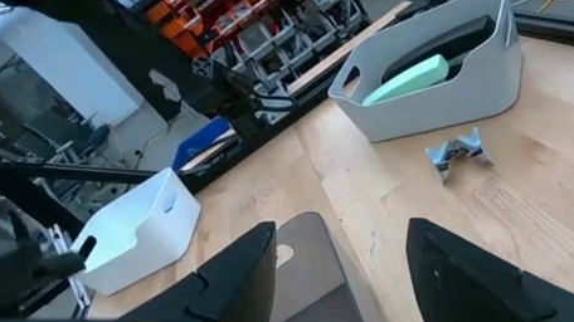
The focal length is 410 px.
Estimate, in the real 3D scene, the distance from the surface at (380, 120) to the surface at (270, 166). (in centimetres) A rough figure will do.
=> The distance is about 23 centimetres.
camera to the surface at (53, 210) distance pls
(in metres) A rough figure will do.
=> Estimated at 0.70 metres.
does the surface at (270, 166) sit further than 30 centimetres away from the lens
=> Yes
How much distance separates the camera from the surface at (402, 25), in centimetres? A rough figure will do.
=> Approximately 51 centimetres.
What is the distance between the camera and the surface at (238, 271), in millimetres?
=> Looks like 74 millimetres.
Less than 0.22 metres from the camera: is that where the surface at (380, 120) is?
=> No
